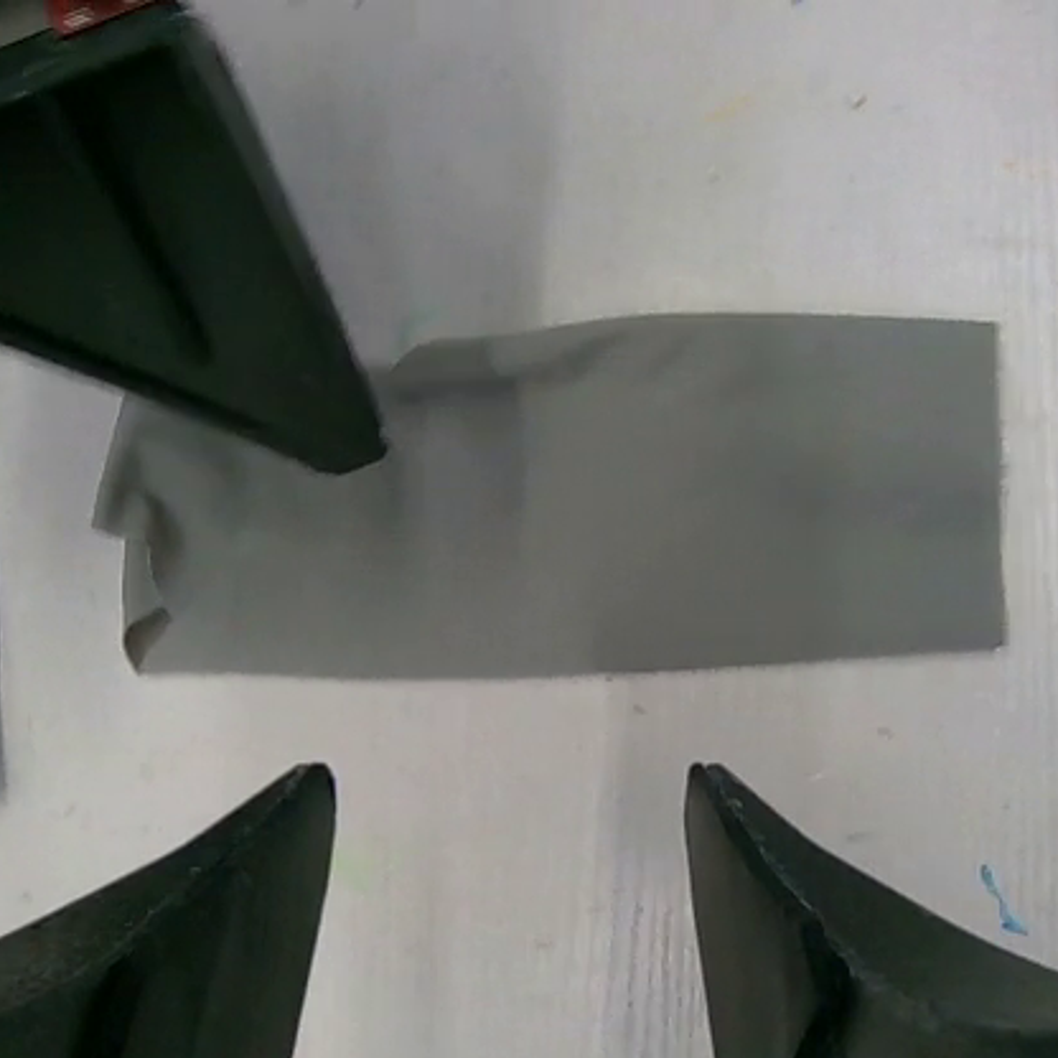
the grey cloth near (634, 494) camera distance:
24.1 centimetres
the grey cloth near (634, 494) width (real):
8.6 centimetres
